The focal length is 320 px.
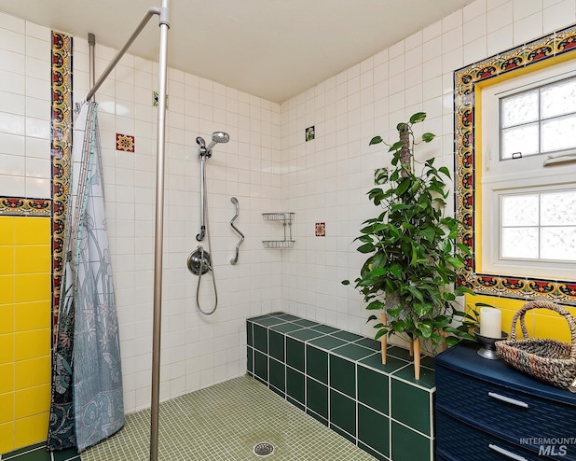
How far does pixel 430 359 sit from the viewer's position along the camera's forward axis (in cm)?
181

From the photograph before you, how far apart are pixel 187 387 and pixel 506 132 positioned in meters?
2.58

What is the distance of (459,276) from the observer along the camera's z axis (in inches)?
69.4

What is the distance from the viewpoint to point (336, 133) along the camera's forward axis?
8.00ft

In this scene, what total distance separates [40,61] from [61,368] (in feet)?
5.62

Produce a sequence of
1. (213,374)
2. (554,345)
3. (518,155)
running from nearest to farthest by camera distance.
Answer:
(554,345) → (518,155) → (213,374)

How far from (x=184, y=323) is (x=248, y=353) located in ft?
2.02

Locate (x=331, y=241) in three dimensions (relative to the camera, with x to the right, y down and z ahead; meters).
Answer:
(0.33, 0.08, 2.45)

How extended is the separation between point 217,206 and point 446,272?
1678 mm

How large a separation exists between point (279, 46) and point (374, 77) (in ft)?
2.17

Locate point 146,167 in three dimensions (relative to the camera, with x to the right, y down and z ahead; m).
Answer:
(-0.95, -0.42, 2.20)

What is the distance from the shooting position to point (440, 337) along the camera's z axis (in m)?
1.49

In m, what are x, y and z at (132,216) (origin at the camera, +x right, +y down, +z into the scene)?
(-1.01, -0.09, 2.13)

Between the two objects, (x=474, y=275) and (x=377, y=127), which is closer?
(x=474, y=275)

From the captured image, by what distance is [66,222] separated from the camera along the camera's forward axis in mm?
1820

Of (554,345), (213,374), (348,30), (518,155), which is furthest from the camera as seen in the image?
(213,374)

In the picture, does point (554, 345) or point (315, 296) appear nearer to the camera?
point (554, 345)

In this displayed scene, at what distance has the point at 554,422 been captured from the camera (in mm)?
1108

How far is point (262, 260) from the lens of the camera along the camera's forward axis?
277 centimetres

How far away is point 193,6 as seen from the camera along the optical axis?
5.61 feet

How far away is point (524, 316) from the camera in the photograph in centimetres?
150

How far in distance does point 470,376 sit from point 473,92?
4.60ft

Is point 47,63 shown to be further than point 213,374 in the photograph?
No
